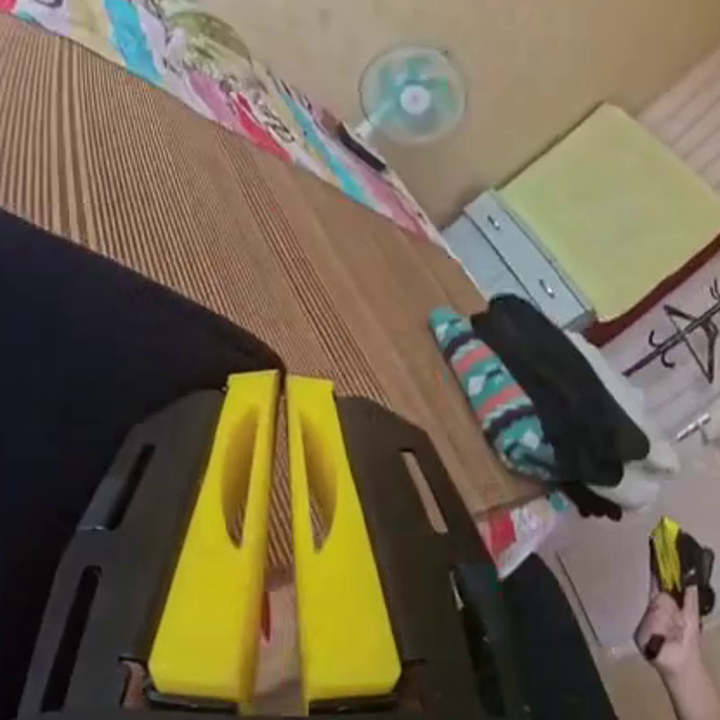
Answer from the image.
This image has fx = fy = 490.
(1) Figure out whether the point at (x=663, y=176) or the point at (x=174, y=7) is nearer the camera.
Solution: The point at (x=174, y=7)
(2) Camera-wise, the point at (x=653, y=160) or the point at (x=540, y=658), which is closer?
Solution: The point at (x=540, y=658)
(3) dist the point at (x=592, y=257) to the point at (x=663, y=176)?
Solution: Roughly 2ft
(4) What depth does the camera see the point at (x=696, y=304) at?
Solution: Roughly 7ft
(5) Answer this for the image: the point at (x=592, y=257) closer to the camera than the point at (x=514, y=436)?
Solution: No
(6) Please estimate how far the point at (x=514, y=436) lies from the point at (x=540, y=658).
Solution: Roughly 1ft
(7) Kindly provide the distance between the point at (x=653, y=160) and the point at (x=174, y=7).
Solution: Roughly 7ft
